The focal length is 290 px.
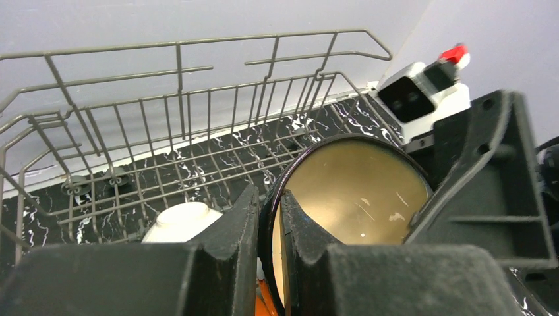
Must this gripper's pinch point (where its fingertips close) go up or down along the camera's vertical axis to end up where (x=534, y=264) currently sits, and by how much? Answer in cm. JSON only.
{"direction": "down", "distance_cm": 3.4}

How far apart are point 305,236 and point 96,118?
17.11 inches

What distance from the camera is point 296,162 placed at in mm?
143

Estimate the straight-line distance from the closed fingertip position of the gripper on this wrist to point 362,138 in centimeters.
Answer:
6.1

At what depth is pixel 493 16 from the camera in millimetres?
534

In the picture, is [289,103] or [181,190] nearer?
[181,190]

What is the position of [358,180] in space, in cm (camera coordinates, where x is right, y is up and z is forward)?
(5.1, -1.2, 17.2)

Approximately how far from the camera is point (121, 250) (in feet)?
0.108

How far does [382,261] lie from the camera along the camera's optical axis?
0.105ft

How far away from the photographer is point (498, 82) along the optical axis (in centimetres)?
55.7

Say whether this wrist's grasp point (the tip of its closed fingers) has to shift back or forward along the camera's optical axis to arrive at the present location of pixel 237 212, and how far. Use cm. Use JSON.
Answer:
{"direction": "back", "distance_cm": 4.3}

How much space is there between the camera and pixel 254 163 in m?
0.523

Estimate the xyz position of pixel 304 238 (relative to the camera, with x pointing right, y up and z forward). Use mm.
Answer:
(9, -22, 82)

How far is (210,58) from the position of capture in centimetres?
45.2

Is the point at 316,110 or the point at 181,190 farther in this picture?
the point at 316,110

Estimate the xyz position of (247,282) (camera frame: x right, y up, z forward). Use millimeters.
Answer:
(-7, -34, 79)

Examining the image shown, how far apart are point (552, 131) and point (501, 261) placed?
1.778 ft

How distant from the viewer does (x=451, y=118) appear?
0.679ft

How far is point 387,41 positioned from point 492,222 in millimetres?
612

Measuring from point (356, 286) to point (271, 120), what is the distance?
587 millimetres

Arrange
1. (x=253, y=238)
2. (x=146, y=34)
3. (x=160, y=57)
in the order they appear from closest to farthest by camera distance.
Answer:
(x=253, y=238), (x=146, y=34), (x=160, y=57)

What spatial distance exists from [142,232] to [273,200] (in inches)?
13.24

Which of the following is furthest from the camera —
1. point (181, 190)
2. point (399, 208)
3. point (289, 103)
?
point (289, 103)

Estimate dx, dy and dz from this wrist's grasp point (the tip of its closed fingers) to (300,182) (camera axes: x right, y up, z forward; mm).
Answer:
(16, 6, 4)

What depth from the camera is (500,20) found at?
526mm

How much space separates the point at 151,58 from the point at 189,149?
0.554ft

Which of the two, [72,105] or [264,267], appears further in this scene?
[72,105]
